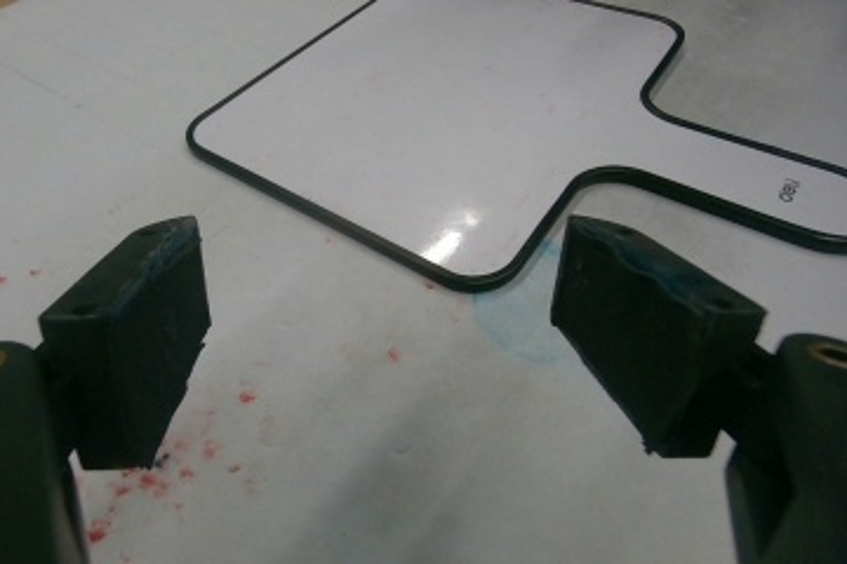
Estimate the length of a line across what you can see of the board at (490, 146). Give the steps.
Actual size ≈ 23.5 cm
Edge pixels: (191, 146), (772, 146)
Apparent size = 772 - 191 = 581 px
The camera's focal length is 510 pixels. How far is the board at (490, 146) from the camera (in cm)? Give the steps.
Depth = focal length · actual size / apparent size = 510 · 23.5 / 581 = 20.6 cm
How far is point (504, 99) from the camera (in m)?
0.228
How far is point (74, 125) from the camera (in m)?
0.246
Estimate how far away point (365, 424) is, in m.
0.144
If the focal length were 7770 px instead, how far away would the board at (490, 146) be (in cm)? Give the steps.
Depth = focal length · actual size / apparent size = 7770 · 23.5 / 581 = 314.3 cm
